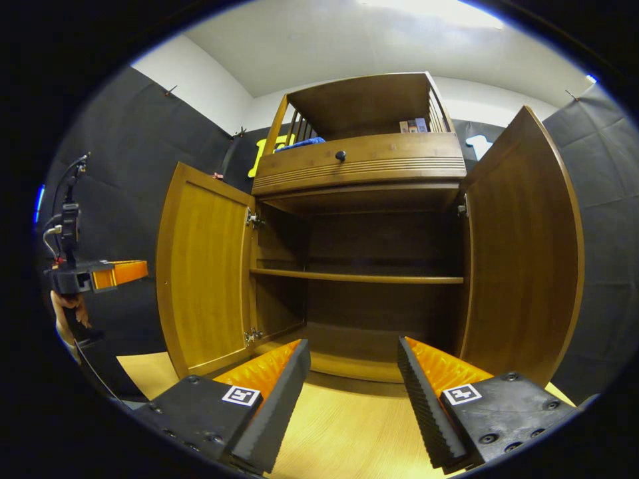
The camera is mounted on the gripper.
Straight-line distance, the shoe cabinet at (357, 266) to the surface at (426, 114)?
About 81.6 cm apart.

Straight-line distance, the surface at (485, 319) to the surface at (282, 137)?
About 138.4 cm apart.

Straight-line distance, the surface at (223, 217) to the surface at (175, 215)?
About 13.4 cm apart.

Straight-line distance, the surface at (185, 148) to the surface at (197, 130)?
About 16.7 cm apart.

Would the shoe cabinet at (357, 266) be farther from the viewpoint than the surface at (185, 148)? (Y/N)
N

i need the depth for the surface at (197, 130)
Around 94.2 cm.

